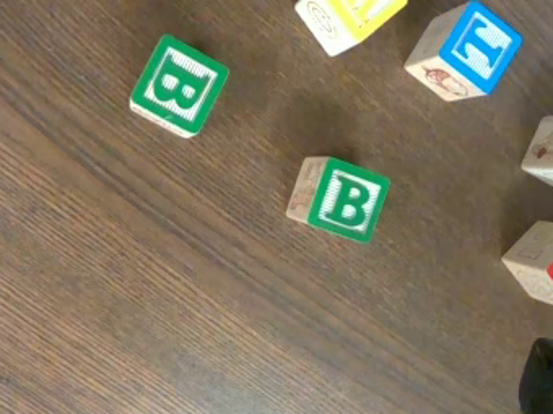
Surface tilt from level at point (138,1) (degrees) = 0°
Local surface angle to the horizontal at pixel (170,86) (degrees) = 2°
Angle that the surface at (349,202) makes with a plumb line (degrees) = 90°
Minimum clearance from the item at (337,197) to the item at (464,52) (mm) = 53 mm
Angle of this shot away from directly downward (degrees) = 16°
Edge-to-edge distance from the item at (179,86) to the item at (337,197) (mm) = 49 mm
